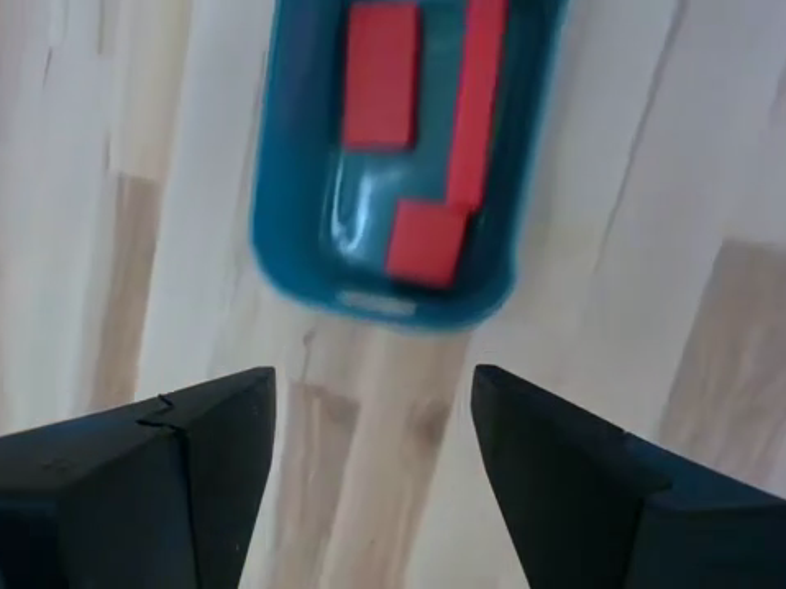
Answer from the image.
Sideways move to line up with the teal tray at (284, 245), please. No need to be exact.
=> Roughly 3 centimeters to the left for the teal tray at (284, 245).
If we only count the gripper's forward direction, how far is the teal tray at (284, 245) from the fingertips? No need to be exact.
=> Still 13 centimeters.
